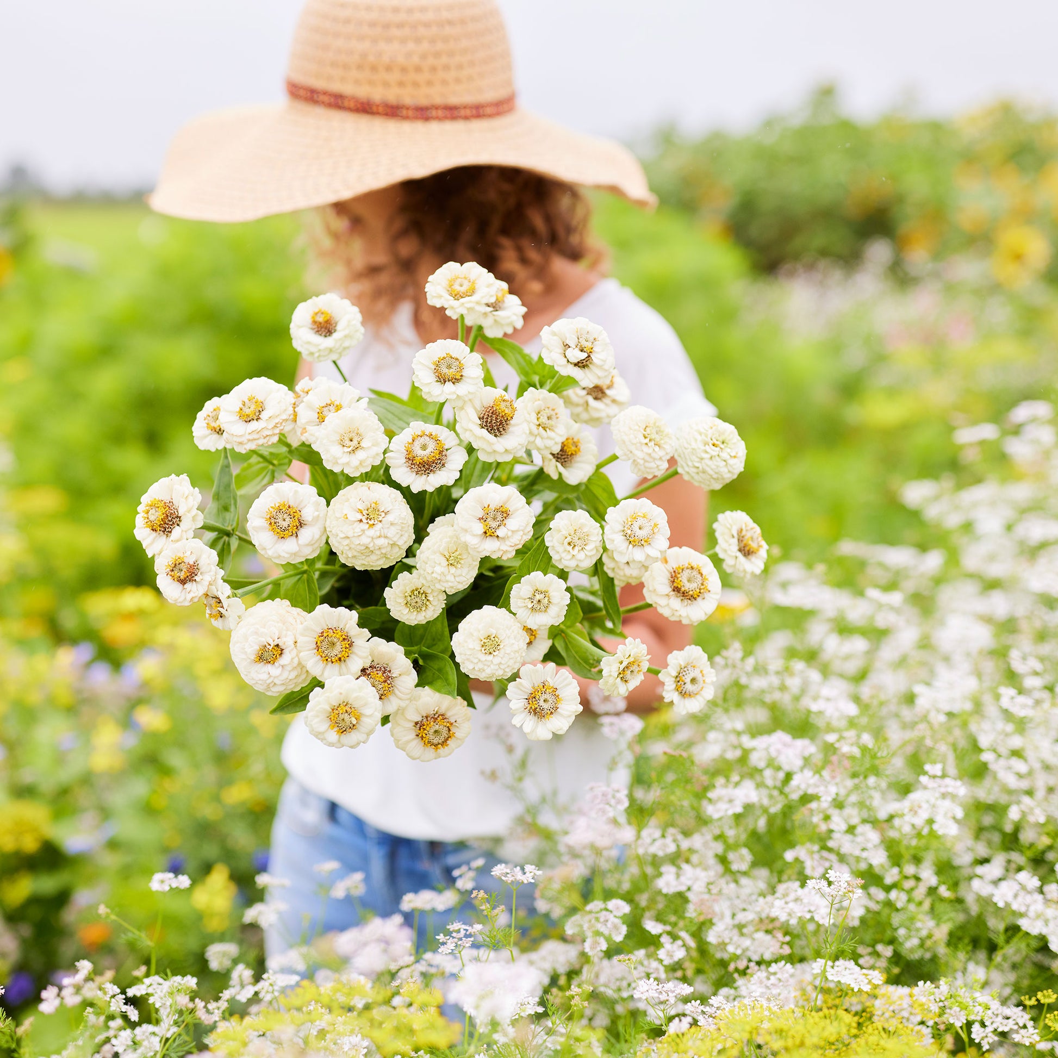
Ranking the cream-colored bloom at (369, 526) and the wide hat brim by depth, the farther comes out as the wide hat brim.
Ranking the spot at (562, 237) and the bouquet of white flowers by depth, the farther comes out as the spot at (562, 237).
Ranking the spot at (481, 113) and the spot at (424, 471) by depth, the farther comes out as the spot at (481, 113).
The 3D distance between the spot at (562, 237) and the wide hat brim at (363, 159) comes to 25.7 centimetres.
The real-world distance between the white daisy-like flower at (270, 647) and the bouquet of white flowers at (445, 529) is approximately 12.8 centimetres.
